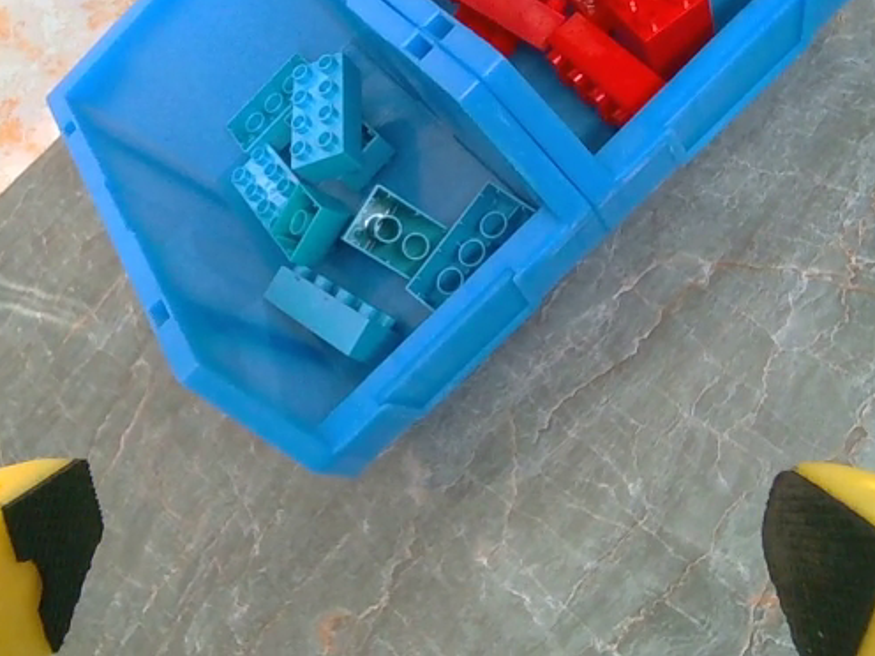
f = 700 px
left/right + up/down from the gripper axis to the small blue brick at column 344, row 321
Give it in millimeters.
left 40 mm, then down 101 mm
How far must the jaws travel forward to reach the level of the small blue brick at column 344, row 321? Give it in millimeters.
about 199 mm
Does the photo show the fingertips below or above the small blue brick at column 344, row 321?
below
